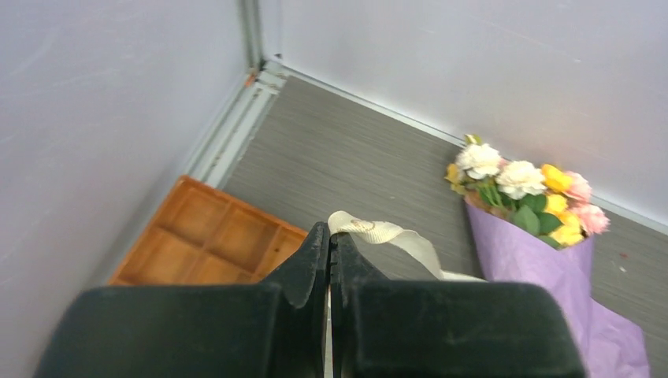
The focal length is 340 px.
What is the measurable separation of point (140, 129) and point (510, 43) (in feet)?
1.68

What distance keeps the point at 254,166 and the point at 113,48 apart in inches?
11.14

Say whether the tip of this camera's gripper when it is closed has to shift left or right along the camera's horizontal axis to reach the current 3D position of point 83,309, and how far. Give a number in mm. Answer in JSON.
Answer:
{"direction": "left", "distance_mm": 23}

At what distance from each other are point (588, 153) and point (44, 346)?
87.3 centimetres

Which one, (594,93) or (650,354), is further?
(650,354)

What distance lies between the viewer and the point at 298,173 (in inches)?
23.47

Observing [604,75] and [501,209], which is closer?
[604,75]

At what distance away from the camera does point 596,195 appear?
2.161 feet

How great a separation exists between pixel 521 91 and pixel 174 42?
504mm

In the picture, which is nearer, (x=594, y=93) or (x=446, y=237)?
(x=594, y=93)

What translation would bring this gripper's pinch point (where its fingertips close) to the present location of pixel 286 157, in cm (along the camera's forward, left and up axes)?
(45.4, 8.1, 7.7)

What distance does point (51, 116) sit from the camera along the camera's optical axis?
0.31 meters

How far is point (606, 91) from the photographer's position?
47.2cm

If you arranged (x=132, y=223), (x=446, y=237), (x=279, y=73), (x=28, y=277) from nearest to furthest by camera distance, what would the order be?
(x=28, y=277) < (x=132, y=223) < (x=446, y=237) < (x=279, y=73)

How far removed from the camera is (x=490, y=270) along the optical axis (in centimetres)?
52.9

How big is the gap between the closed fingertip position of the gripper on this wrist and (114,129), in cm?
36.3

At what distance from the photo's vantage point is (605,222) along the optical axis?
1.824 feet

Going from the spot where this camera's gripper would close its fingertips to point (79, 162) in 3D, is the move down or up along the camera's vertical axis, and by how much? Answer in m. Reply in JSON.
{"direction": "up", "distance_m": 0.049}

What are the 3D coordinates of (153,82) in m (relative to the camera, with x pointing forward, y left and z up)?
(0.422, 0.226, 0.136)

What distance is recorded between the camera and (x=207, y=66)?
20.73 inches

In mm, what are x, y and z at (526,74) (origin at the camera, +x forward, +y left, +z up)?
(497, -285, 172)

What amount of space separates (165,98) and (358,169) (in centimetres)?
32.4

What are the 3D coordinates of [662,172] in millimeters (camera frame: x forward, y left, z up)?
(553, -541, 30)

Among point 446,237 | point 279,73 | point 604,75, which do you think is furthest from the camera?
point 279,73

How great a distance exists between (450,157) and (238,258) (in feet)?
1.40

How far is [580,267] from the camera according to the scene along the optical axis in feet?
1.71

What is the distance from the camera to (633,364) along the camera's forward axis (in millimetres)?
519
